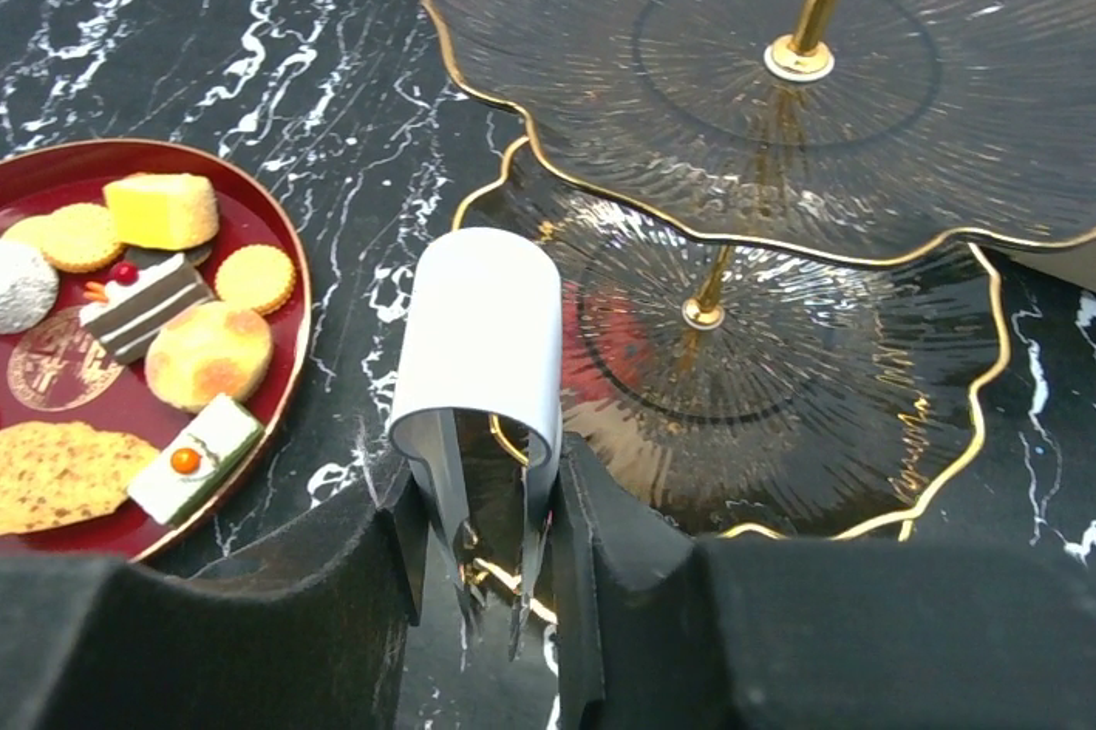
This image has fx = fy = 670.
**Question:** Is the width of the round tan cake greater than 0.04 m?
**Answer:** Yes.

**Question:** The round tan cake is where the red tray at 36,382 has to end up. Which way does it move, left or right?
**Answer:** Right.

